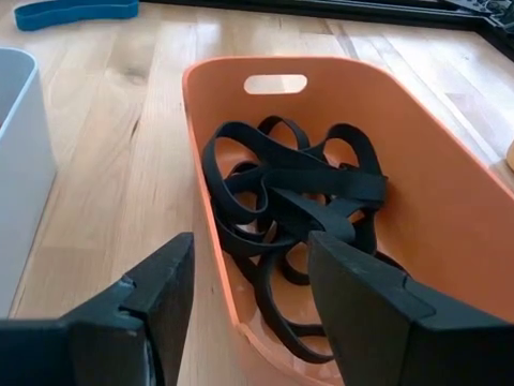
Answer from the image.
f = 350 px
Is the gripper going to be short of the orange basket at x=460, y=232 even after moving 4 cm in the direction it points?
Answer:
Yes
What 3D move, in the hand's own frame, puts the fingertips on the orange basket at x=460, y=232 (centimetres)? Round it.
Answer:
Right: 13 cm, then down: 3 cm, then forward: 8 cm
